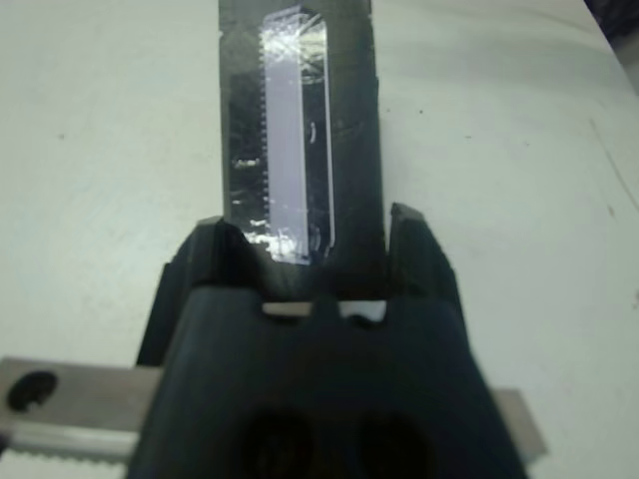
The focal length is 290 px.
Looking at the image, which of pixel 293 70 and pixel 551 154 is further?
pixel 551 154

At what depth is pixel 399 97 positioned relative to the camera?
0.563 feet

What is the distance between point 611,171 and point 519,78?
80mm

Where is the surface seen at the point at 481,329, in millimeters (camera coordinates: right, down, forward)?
(72, 36, 118)

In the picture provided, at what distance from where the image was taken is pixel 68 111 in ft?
0.471

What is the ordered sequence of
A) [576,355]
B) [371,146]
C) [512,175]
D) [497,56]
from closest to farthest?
[371,146] < [576,355] < [512,175] < [497,56]

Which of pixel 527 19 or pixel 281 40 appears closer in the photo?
pixel 281 40

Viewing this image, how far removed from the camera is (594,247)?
139 millimetres

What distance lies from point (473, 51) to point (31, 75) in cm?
26.8

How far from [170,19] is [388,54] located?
0.139 m

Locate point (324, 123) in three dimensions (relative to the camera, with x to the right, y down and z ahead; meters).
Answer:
(0.008, -0.039, 0.098)

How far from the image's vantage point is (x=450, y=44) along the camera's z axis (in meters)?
0.199

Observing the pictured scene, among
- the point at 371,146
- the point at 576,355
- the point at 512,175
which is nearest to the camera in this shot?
the point at 371,146

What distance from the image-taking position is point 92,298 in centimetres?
10.9

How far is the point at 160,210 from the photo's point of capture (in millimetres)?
126

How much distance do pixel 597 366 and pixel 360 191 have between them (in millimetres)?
123

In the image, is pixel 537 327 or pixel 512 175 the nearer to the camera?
pixel 537 327

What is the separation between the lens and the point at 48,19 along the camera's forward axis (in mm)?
172

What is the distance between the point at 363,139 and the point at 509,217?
9.5 centimetres

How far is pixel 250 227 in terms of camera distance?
0.099 metres

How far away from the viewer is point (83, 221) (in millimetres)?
121

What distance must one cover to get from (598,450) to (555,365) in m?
0.032

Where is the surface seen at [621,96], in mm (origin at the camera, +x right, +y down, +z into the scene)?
(222, -100, 193)
